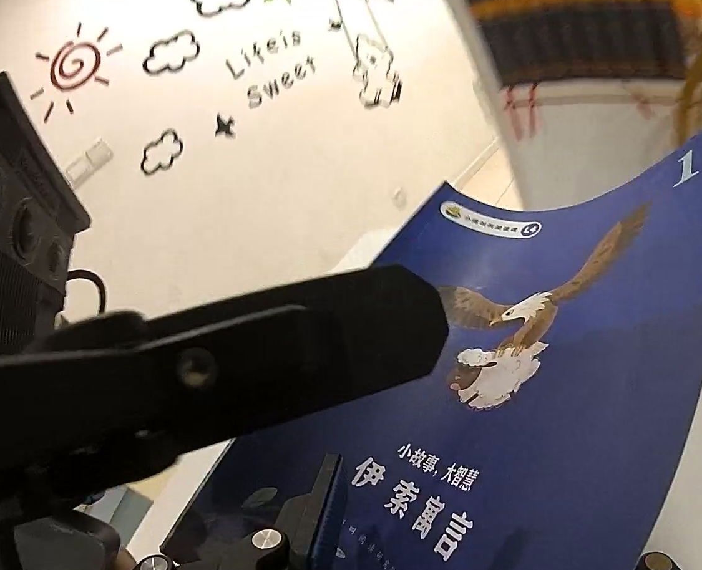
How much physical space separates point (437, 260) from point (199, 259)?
1269 mm

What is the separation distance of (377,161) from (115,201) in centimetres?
123.6

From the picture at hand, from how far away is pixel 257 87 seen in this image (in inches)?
55.05

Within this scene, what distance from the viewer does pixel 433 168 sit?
2.183 meters

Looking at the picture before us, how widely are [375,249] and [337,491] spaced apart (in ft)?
1.651

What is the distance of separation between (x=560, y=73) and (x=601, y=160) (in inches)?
4.40

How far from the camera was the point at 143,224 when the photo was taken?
1.161m

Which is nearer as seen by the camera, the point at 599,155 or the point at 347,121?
the point at 599,155

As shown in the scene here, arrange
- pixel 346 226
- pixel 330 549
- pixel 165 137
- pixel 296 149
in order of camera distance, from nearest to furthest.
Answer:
pixel 330 549 < pixel 165 137 < pixel 296 149 < pixel 346 226

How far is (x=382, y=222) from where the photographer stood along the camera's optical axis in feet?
6.288

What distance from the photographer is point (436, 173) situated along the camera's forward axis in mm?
2195

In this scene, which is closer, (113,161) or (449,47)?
(113,161)

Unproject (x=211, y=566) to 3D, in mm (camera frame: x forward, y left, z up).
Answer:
(64, 34, -59)

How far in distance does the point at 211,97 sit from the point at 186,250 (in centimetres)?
59.2

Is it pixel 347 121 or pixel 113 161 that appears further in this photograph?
pixel 347 121

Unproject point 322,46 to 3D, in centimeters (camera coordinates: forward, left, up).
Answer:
(158.5, 16.7, 115.6)

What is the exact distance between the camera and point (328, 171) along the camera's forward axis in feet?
5.486

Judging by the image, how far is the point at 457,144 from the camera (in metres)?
2.330

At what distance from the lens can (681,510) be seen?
0.455ft

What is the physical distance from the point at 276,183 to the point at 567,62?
130.4 cm

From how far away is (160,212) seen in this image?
1.197 metres

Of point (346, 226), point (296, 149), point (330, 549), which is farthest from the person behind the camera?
point (346, 226)

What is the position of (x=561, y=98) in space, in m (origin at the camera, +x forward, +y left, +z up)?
(0.344, -0.216, 0.220)
